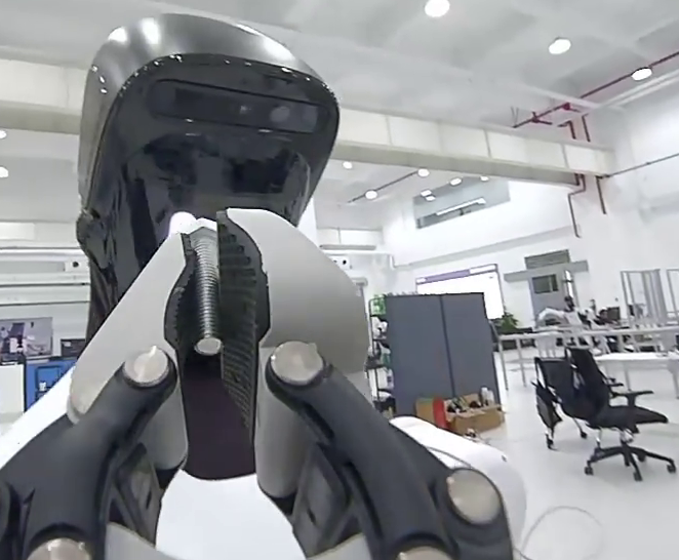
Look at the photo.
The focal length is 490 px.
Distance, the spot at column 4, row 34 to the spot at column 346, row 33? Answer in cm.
301.6 cm.

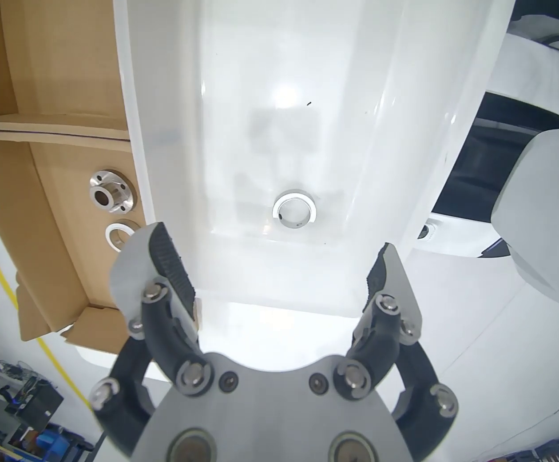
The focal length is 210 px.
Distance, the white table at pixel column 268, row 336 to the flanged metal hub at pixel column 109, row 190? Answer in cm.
32.6 cm.

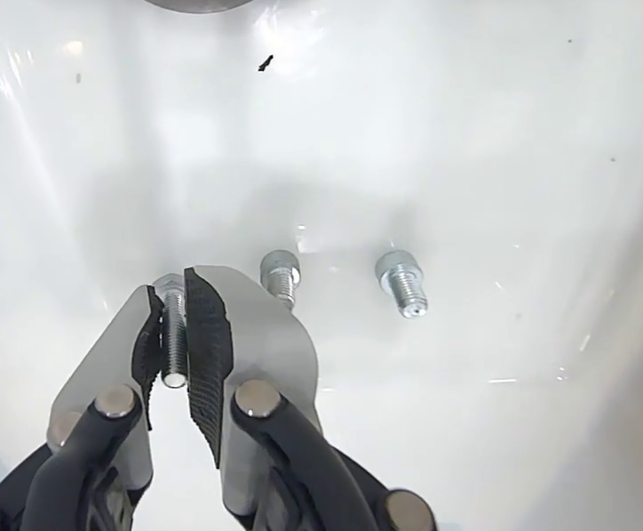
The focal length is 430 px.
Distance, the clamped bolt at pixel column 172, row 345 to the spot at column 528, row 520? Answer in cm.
22.5 cm.

